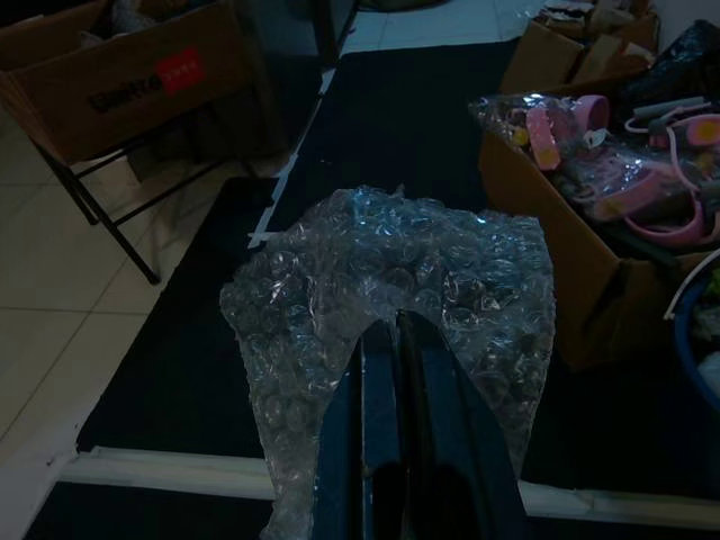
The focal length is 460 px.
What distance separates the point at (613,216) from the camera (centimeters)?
The point at (613,216) appears at a camera distance of 71.8cm.
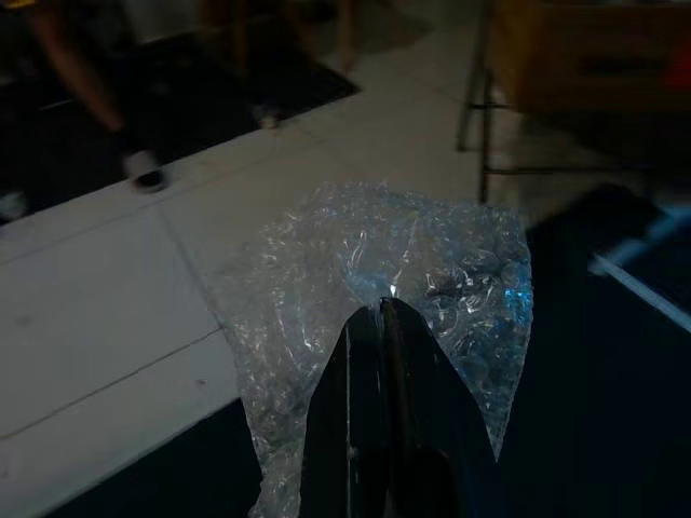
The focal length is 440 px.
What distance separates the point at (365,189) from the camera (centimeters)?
The point at (365,189) appears at a camera distance of 14.4cm.
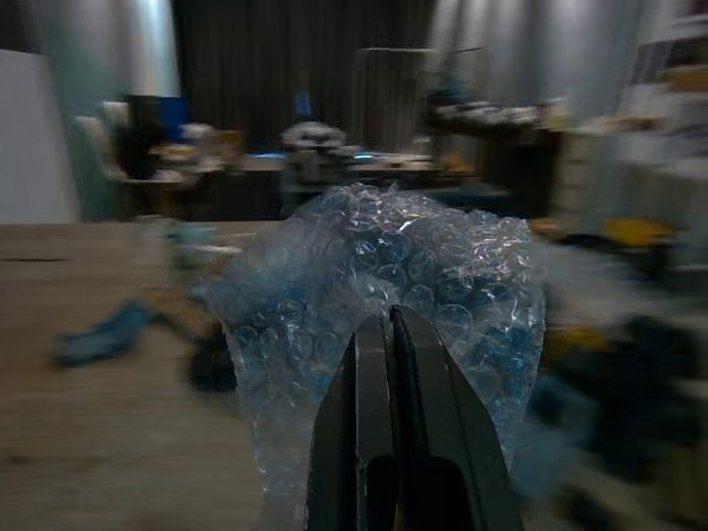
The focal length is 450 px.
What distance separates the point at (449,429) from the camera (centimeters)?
The point at (449,429) appears at a camera distance of 7.1cm.
